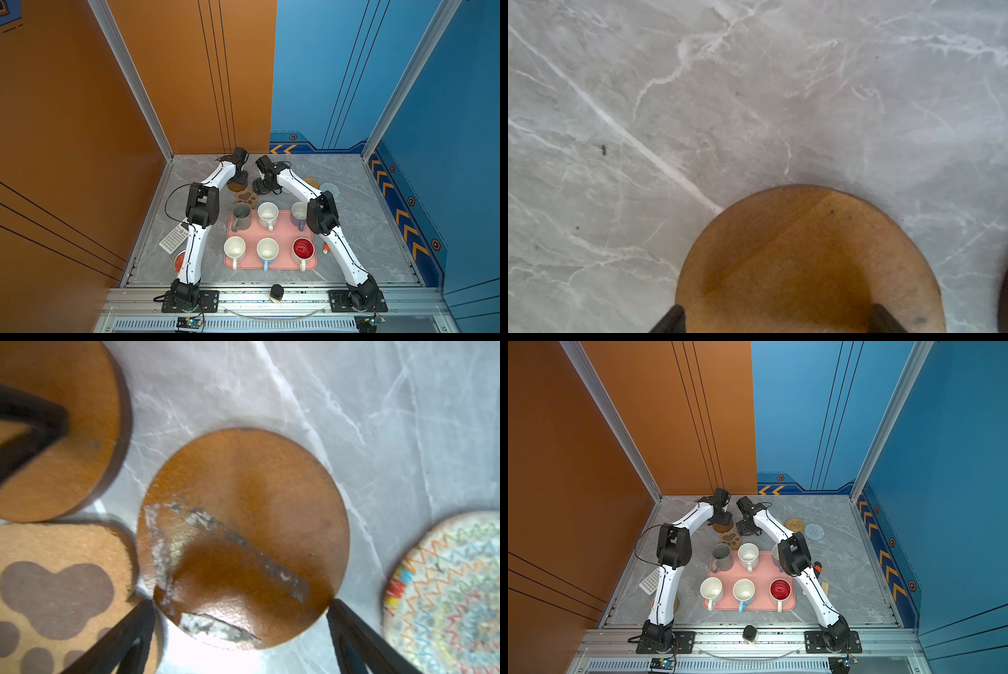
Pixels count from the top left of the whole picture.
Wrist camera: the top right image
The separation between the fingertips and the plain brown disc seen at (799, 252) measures 2.5 centimeters.
